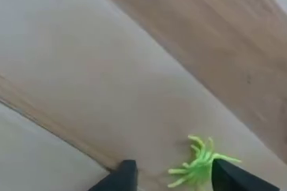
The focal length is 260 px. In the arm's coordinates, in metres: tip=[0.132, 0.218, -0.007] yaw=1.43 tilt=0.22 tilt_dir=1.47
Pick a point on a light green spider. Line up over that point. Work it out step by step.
Light green spider: pixel (200, 166)
Going straight down, the gripper lands at: (177, 163)
Offset right in the image ≈ 0.012 m
Offset up in the image ≈ -0.003 m
Image right, in the arm's axes = (cos(yaw), sin(yaw)) = (cos(1.43), sin(1.43)) = (0.140, 0.990)
Image up, in the arm's axes = (-sin(yaw), cos(yaw)) = (-0.990, 0.140)
Move = offset right * image right + offset up * image up = 0.012 * (0.140, 0.990) + (-0.003) * (-0.990, 0.140) = (0.005, 0.011) m
New position = tip + move = (0.132, 0.218) + (0.005, 0.011) = (0.137, 0.229) m
Distance to move = sqrt(0.005^2 + 0.011^2) = 0.012 m
Lined up already (within 0.02 m)? 0.012 < 0.02, so yes
